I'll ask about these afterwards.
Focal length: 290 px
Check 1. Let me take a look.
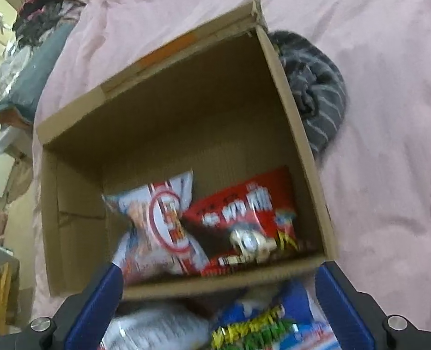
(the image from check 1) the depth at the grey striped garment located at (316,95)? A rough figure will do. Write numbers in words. Twenty-seven centimetres
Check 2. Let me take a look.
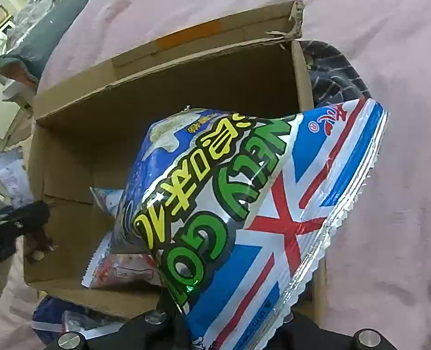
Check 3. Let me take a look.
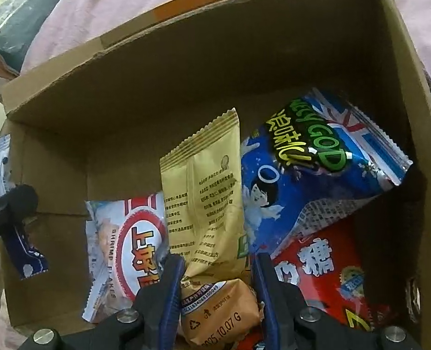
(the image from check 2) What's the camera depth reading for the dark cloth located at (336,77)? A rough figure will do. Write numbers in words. Twenty-six centimetres
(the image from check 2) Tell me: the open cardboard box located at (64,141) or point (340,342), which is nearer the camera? Point (340,342)
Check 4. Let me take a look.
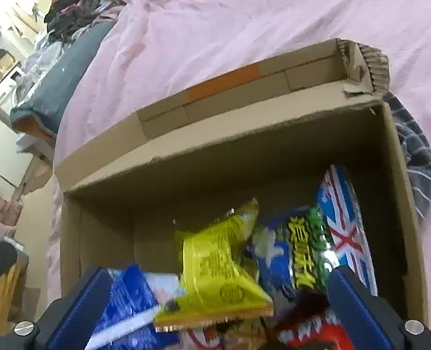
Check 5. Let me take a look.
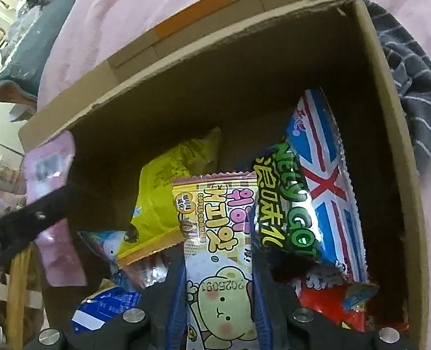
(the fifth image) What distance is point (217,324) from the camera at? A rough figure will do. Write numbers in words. Ten centimetres
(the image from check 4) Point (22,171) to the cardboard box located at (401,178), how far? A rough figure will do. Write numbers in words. Two hundred eighty-four centimetres
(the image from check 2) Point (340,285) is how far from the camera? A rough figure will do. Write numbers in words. Twenty centimetres
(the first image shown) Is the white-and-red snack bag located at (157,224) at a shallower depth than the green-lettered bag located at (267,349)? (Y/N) N
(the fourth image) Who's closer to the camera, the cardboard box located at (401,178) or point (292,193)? The cardboard box located at (401,178)
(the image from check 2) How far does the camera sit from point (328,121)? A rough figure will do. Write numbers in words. Eight centimetres
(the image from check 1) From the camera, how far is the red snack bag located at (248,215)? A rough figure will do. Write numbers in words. Twenty-two centimetres
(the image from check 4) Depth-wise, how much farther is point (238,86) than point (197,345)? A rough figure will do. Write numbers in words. Thirteen centimetres
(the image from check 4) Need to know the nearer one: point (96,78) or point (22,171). Point (96,78)
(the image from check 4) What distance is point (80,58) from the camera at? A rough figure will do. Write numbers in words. Fifty-eight centimetres
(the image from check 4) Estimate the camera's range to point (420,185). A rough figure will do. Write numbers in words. Twenty centimetres
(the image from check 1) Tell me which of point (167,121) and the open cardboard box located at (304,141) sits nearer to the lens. The open cardboard box located at (304,141)
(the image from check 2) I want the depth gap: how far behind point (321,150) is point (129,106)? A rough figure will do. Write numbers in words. Eighteen centimetres
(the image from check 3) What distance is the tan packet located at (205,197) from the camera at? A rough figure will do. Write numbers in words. Twelve centimetres
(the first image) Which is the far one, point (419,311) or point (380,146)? Point (380,146)
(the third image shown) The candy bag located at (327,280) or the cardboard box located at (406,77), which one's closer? The cardboard box
